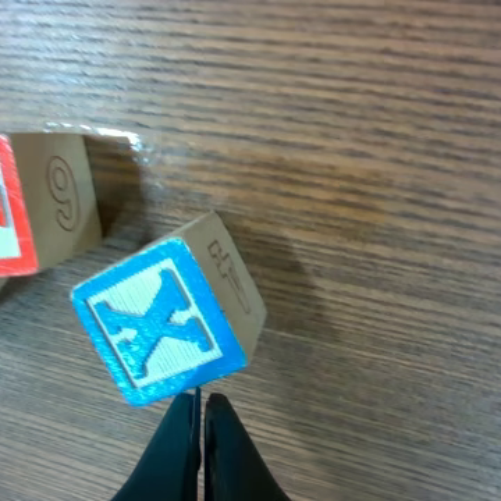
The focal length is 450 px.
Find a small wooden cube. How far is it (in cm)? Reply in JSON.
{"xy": [170, 306], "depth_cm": 8.9}
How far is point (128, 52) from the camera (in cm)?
11.1
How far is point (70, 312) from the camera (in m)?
0.133
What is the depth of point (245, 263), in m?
0.115
